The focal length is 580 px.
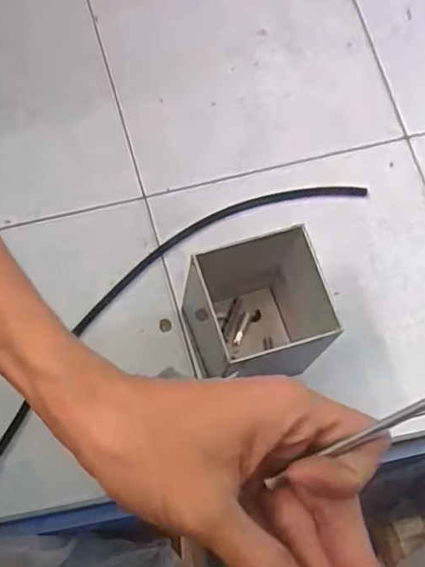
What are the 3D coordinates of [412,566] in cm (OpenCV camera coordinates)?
(16.3, 23.1, 44.8)

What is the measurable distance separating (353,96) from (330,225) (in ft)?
0.541

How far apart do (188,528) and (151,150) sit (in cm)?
54.7

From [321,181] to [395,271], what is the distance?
0.422 feet

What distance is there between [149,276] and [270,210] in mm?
157

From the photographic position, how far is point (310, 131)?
725 millimetres

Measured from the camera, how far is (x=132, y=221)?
25.95 inches

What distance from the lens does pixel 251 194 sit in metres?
0.689

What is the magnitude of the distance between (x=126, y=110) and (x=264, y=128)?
158 mm

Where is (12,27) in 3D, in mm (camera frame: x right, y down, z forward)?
(-244, -290, 767)

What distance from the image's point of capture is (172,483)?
0.668ft

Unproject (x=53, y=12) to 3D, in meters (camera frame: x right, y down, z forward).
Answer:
(-0.195, -0.306, 0.775)

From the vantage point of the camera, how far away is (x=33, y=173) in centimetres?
72.5

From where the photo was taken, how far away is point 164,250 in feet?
2.096

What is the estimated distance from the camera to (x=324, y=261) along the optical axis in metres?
0.665

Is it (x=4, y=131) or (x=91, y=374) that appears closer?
(x=91, y=374)

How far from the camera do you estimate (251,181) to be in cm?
69.5

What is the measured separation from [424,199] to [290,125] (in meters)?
0.171

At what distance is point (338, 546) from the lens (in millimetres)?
218
